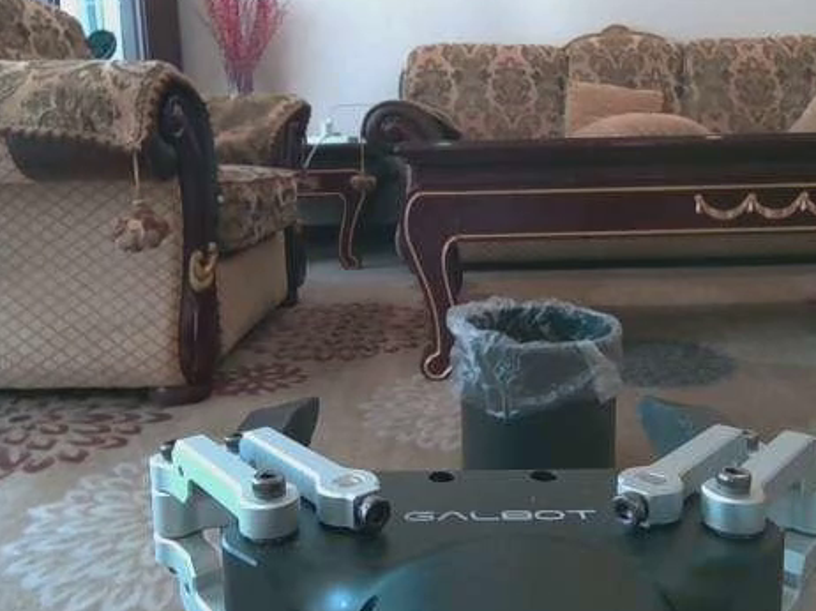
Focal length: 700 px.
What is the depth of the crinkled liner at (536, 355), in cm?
92.1
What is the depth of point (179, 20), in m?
3.536
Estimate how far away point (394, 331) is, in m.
1.940
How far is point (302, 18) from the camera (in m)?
3.530
